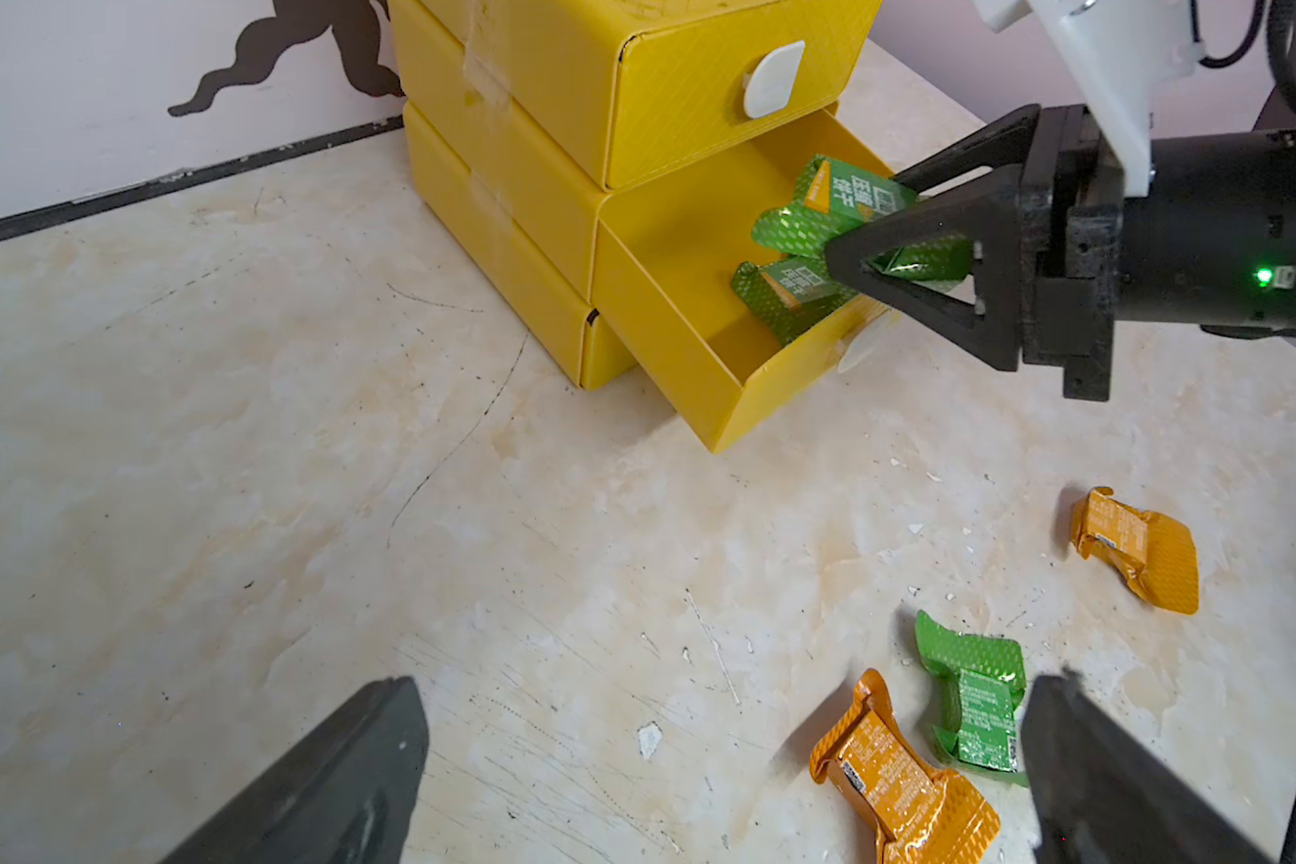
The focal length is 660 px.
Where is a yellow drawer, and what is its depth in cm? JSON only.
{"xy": [573, 332], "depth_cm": 37.1}
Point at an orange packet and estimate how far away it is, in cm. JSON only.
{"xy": [925, 808], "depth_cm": 30.4}
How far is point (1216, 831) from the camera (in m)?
0.066
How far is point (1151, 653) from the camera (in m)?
0.398
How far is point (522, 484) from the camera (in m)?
0.370
